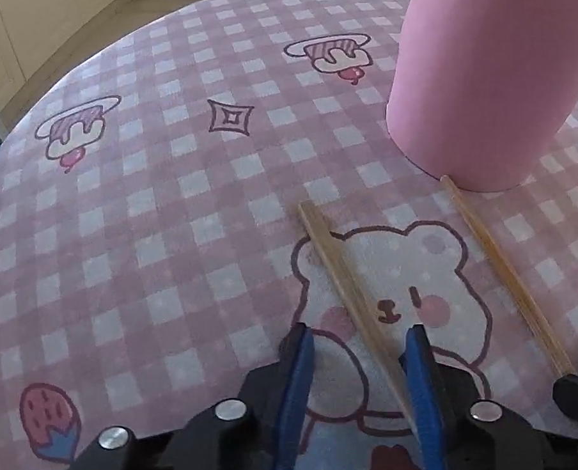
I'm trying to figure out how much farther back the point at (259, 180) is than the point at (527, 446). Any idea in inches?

4.2 in.

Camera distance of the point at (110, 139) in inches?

7.1 in.

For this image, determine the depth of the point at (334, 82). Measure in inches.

7.8 in.

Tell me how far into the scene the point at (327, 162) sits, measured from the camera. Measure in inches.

6.6 in.

